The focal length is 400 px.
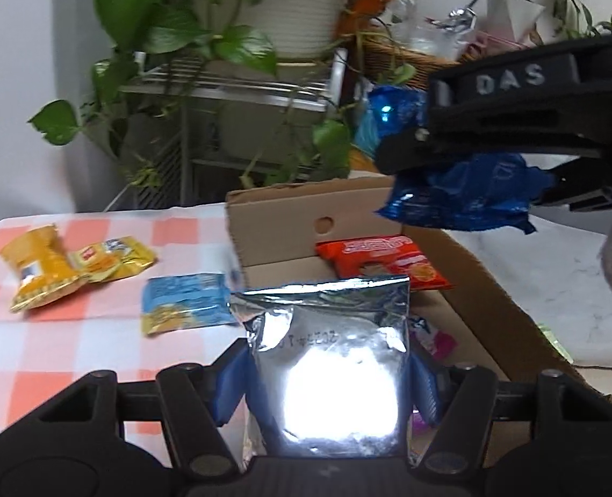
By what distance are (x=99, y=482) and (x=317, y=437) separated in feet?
0.241

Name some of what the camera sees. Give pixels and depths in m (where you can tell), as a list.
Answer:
- red snack pack (384,260): 0.349 m
- checkered desk (38,338): 0.284 m
- purple-white pack (433,338)
- silver foil snack bag (331,359): 0.124 m
- cardboard box (280,220): 0.364 m

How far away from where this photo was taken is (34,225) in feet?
1.353

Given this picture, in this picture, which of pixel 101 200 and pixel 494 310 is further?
pixel 101 200

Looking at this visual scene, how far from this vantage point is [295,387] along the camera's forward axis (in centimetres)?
11.9

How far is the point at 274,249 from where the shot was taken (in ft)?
1.250

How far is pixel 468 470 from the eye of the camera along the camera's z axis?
56 millimetres

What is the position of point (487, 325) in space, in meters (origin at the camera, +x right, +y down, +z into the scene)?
(0.155, 0.067, 0.317)

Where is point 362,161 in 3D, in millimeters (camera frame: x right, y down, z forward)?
(72, -112, 503)

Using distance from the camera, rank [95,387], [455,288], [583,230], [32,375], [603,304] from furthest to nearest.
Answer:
[603,304]
[583,230]
[455,288]
[32,375]
[95,387]

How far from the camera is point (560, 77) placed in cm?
8.0

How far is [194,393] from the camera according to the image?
0.087m

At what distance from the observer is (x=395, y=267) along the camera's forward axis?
339 mm

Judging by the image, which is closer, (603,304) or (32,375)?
(32,375)

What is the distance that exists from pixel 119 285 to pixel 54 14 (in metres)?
0.289

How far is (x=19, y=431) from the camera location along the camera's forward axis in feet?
0.190

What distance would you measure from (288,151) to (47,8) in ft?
1.488

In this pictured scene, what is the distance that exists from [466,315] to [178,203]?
0.617 m
